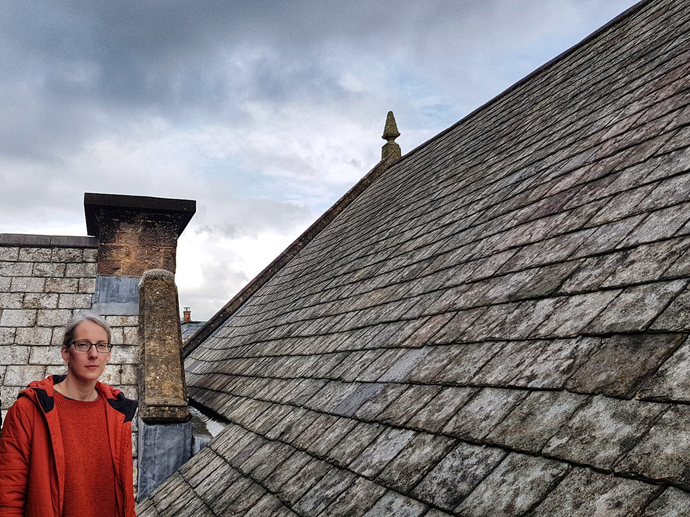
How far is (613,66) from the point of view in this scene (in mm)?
5382

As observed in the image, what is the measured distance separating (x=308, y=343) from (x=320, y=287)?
1.65 meters

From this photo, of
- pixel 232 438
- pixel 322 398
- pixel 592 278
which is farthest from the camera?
pixel 232 438

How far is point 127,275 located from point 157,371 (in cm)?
209

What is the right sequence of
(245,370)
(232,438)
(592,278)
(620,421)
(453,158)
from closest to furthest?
1. (620,421)
2. (592,278)
3. (232,438)
4. (245,370)
5. (453,158)

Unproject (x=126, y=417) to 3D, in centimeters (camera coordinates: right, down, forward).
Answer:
(-103, 75, 281)

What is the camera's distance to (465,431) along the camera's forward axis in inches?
88.7

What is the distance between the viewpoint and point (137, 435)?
19.1 feet

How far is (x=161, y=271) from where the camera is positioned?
23.2 feet

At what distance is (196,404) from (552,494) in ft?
18.9

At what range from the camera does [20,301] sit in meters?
7.18

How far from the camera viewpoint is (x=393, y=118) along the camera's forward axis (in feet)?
42.8

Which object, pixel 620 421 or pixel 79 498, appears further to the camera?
pixel 79 498

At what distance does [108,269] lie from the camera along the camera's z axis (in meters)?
7.48

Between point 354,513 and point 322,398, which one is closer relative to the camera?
point 354,513

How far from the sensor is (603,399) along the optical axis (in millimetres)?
1857

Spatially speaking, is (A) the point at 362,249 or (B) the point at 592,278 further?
(A) the point at 362,249

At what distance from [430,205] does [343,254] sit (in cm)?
165

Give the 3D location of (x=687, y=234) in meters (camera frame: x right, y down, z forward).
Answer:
(1.36, -0.09, 2.31)

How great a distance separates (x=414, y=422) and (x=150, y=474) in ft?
11.1

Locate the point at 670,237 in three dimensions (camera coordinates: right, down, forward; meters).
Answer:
(1.33, -0.09, 2.39)

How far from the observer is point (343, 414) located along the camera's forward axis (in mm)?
3307

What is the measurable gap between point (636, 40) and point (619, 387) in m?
4.83
